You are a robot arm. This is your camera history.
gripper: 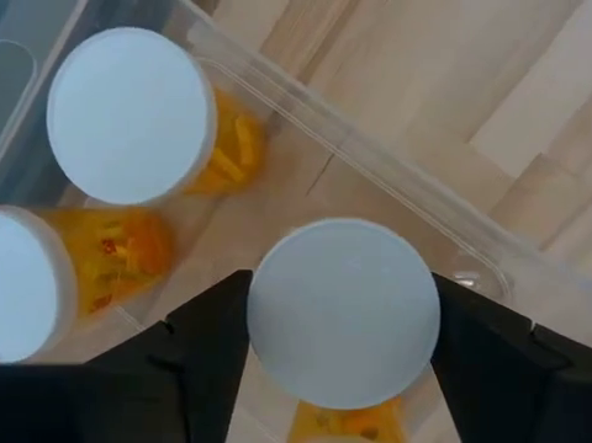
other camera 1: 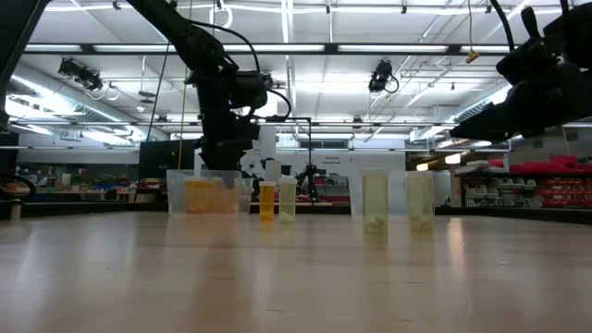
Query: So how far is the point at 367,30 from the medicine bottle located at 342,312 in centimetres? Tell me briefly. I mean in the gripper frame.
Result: Roughly 11.2 centimeters.
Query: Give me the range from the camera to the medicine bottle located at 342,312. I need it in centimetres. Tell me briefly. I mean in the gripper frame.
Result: Close to 9.0 centimeters.
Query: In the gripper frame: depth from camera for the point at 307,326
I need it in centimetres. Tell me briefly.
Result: Roughly 9.1 centimeters.
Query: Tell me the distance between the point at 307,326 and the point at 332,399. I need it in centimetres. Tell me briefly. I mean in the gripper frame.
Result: Roughly 1.8 centimeters.
